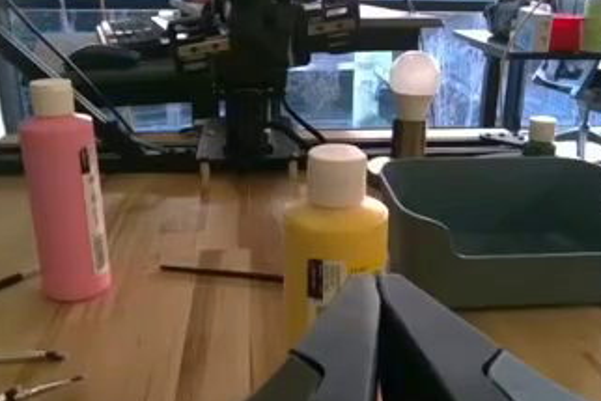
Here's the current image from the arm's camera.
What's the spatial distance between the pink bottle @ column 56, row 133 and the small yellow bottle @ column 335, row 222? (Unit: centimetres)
~24.4cm.

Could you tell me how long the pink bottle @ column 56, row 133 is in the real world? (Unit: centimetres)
~16.4cm.

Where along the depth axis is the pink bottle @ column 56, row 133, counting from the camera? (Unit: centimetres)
~41.3cm.

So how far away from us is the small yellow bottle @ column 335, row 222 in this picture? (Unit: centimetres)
~26.8cm.

